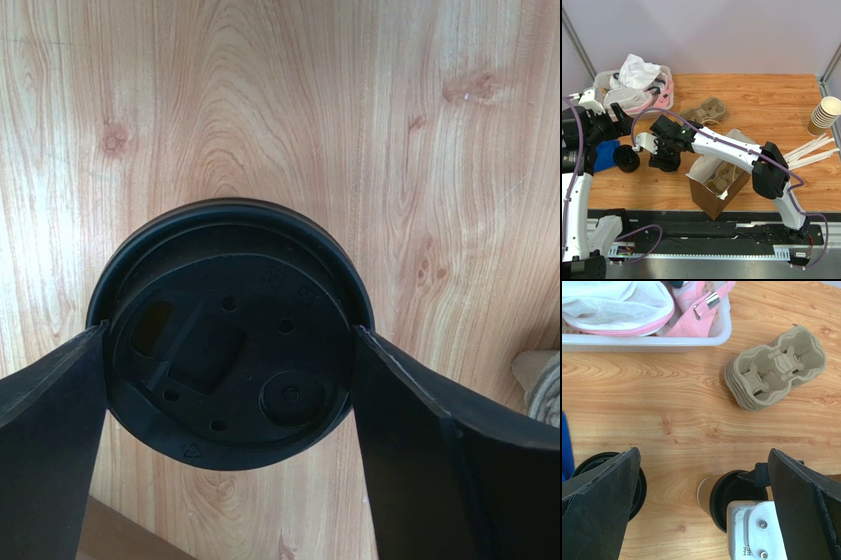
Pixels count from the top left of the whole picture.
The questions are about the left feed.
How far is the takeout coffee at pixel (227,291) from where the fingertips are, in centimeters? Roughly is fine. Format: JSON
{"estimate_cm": 2}
